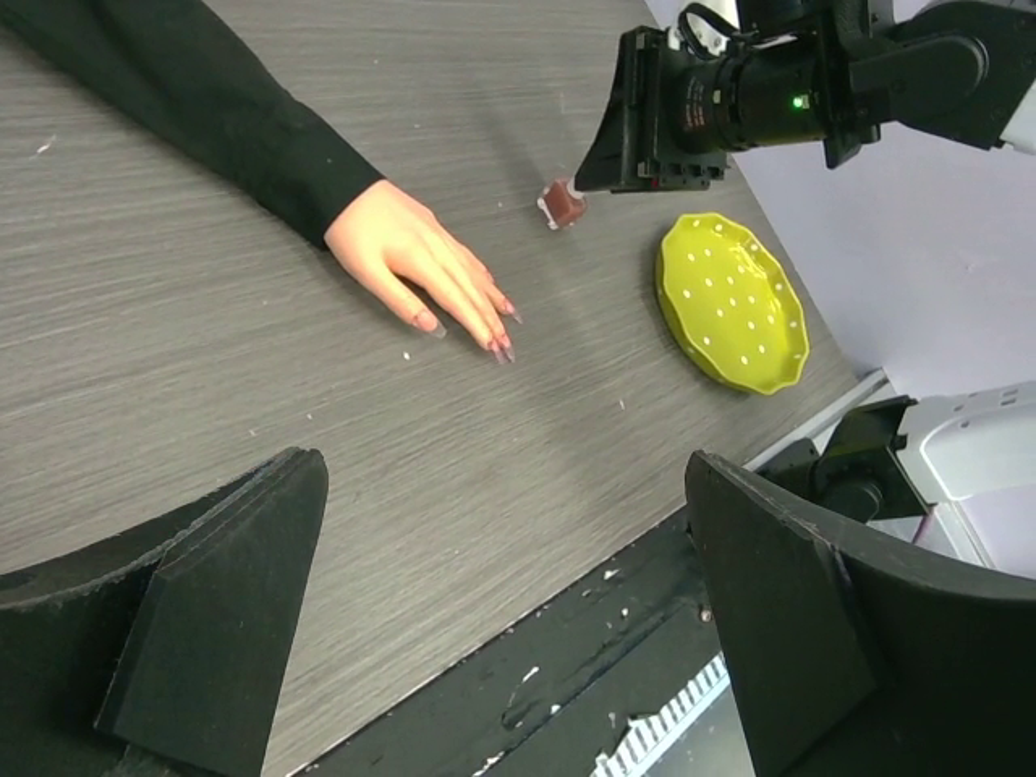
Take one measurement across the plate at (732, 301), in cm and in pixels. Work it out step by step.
True size ≈ 19.3 cm
Opposite edges: (680, 216), (776, 392)
Apparent size = √((776 − 680)² + (392 − 216)²) = 200 px
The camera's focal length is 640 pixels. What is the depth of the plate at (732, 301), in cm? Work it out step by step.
Depth = focal length × true size ÷ apparent size = 640 × 19.3 ÷ 200 = 61.8 cm
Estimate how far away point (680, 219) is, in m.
0.612
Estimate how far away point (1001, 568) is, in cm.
71.0
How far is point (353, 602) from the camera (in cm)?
35.9
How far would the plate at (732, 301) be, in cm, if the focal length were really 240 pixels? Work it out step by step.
Depth = focal length × true size ÷ apparent size = 240 × 19.3 ÷ 200 = 23.2 cm
